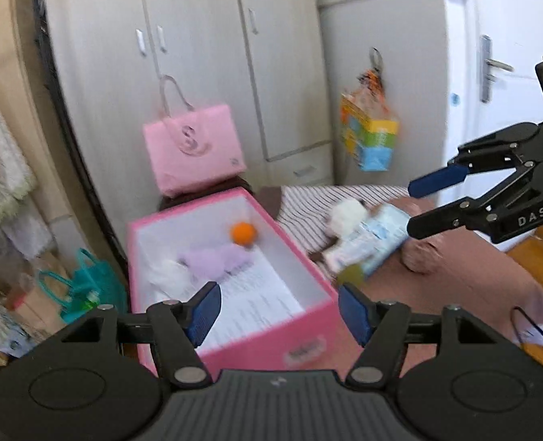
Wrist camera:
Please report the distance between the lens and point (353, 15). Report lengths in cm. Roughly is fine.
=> 92 cm
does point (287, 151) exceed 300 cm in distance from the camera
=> nope
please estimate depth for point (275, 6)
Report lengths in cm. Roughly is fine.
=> 97 cm
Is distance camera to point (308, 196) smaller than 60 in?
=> yep
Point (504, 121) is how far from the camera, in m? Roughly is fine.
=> 0.80 m
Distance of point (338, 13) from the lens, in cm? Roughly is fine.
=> 100 cm
